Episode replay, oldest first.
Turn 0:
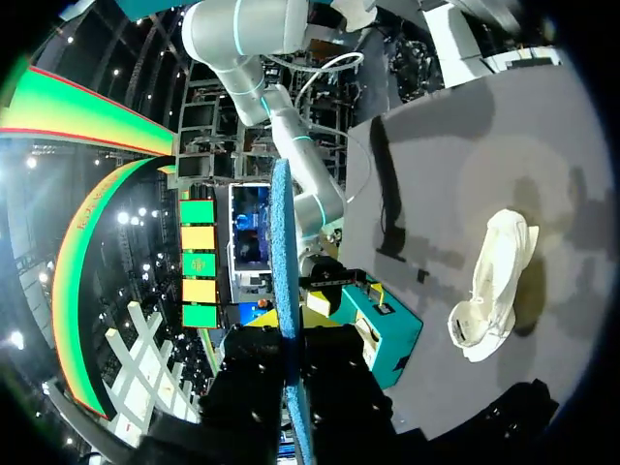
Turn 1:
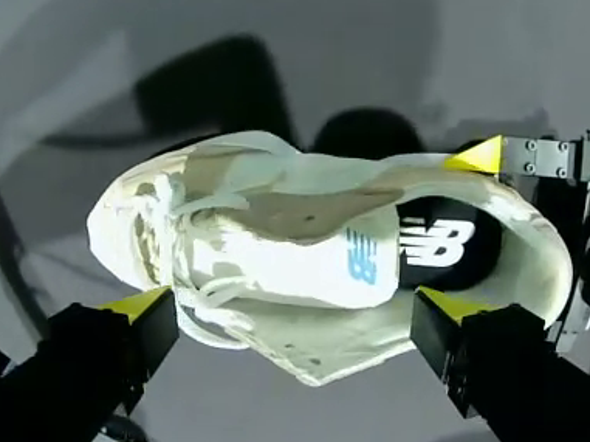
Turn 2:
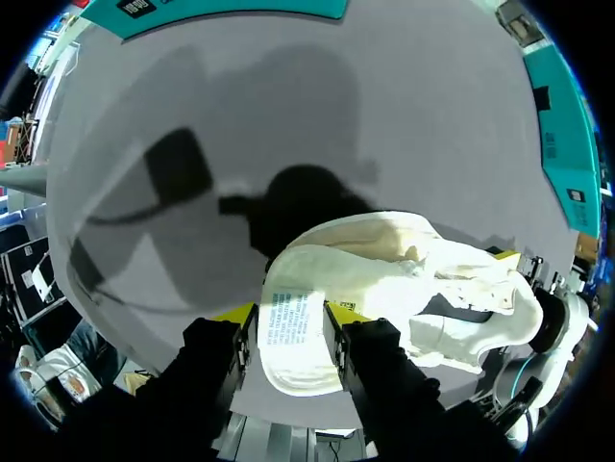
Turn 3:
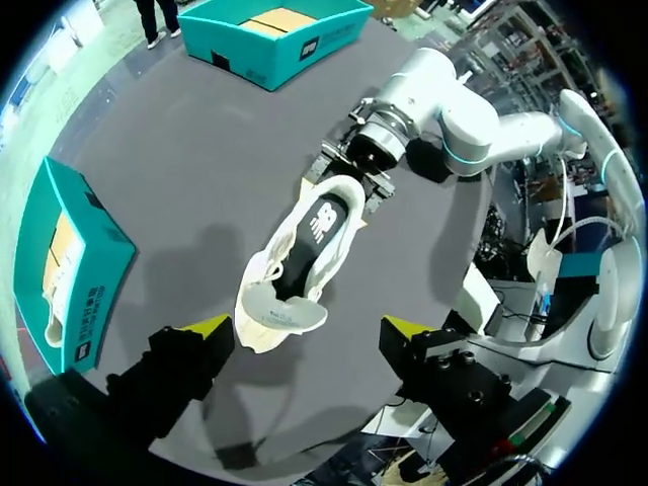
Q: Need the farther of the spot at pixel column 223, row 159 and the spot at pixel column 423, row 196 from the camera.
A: the spot at pixel column 423, row 196
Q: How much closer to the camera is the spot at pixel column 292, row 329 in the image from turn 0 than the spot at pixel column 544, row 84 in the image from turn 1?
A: 9 centimeters
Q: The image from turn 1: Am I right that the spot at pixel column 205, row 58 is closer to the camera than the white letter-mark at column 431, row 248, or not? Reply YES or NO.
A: NO
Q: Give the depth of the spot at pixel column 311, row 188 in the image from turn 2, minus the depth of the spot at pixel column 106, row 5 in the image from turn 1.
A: -3 centimeters
